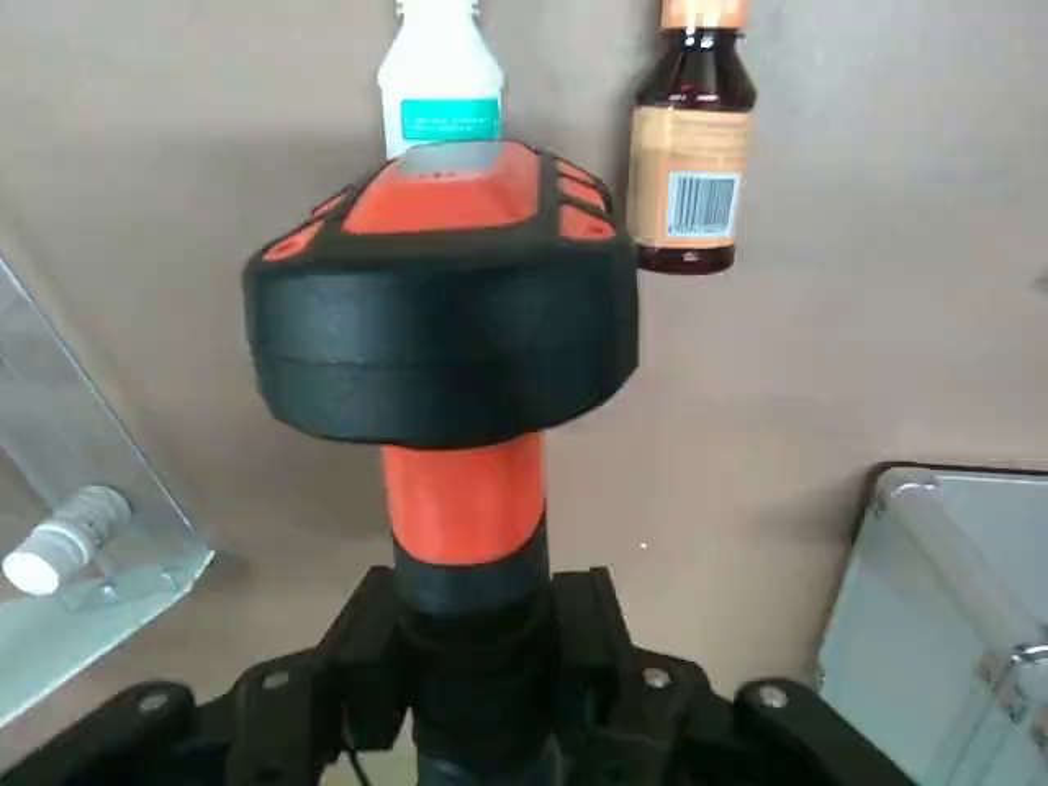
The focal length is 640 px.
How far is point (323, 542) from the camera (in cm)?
36.9
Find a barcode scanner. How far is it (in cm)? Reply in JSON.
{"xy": [442, 320], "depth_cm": 7.5}
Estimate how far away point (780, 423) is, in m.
0.314
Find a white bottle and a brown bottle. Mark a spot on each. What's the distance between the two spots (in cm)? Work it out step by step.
White bottle: at (439, 85), depth ≈ 21.6 cm
Brown bottle: at (693, 164), depth ≈ 22.2 cm
Gap in the image plane ≈ 9.2 cm
Depth gap = 22.2 - 21.6 = 0.6 cm
Straight-line distance = √(gap in the image plane² + depth gap²) = √(9.2² + 0.6²) = 9.2 cm
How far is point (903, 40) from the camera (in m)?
0.236
